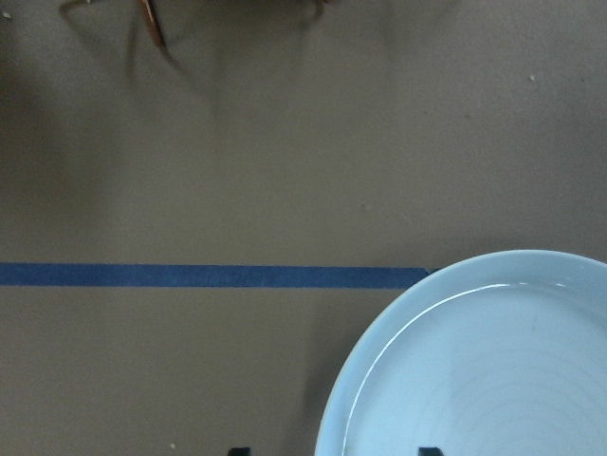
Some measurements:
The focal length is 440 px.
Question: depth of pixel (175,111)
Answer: approx. 20.9 cm

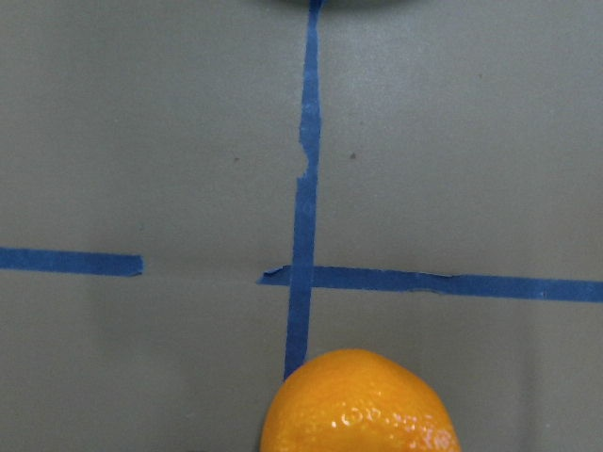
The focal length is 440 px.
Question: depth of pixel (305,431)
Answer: approx. 14.6 cm

